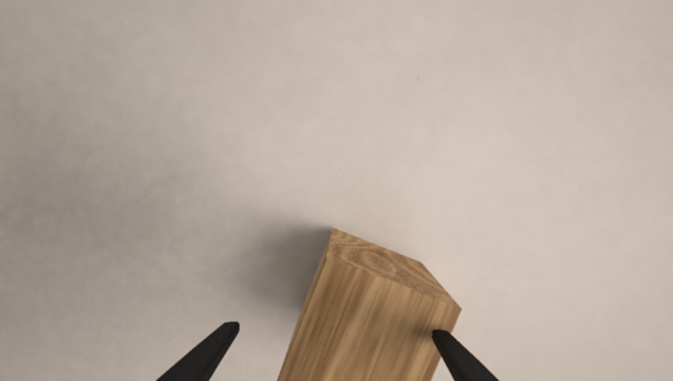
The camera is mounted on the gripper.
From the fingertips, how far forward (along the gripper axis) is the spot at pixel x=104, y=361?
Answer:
65 millimetres
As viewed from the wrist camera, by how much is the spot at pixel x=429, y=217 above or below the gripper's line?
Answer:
37 millimetres up
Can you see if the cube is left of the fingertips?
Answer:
no
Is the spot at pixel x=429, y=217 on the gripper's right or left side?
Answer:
right
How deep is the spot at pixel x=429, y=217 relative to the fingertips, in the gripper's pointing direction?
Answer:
61 millimetres
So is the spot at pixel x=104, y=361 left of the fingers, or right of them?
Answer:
left
